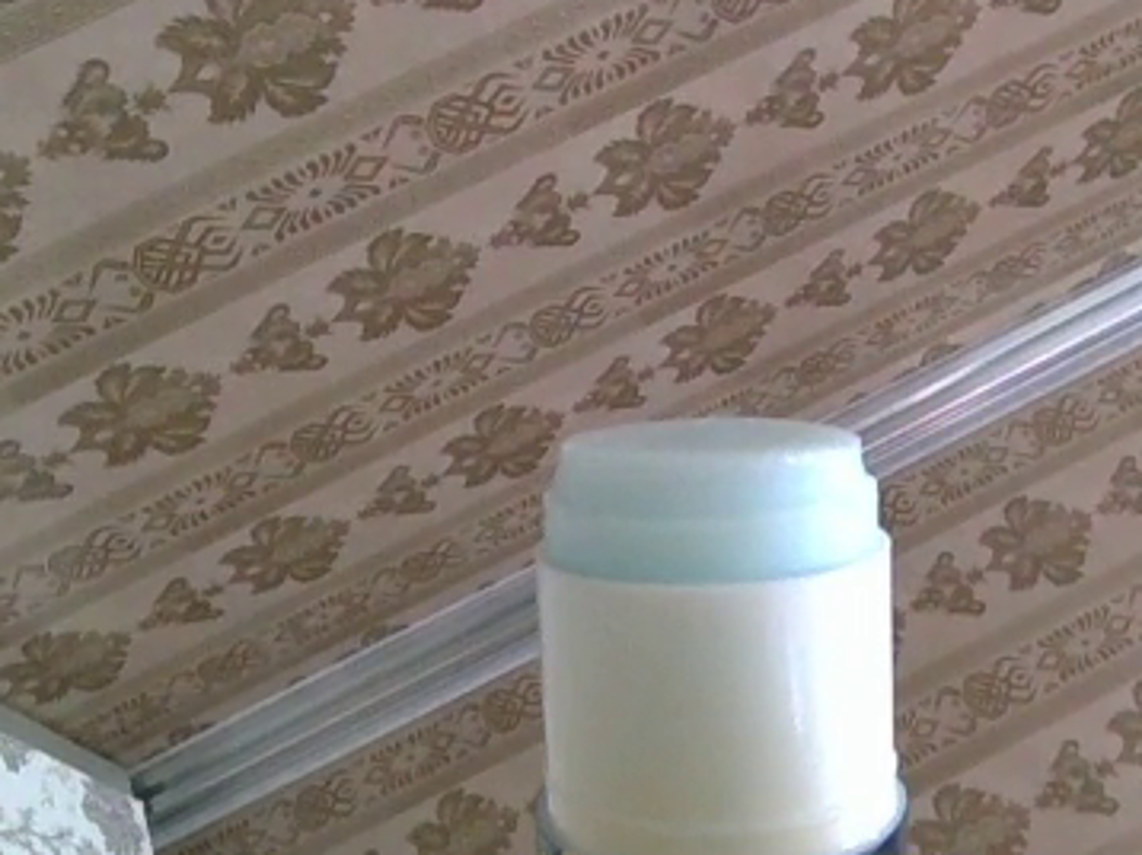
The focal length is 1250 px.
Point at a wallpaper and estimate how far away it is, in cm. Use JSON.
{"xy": [231, 129], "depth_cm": 48.8}
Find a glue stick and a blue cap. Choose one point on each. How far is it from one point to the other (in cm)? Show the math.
Glue stick: pixel (722, 808), depth ≈ 7.4 cm
Blue cap: pixel (677, 502), depth ≈ 7.4 cm
Difference in the image plane ≈ 1.8 cm
Depth difference = 7.4 - 7.4 = 0.0 cm
Total distance = √(difference in the image plane² + depth difference²) = √(1.8² + 0.0²) = 1.8 cm
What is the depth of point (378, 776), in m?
0.793
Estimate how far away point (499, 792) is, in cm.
77.2
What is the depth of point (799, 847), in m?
0.075
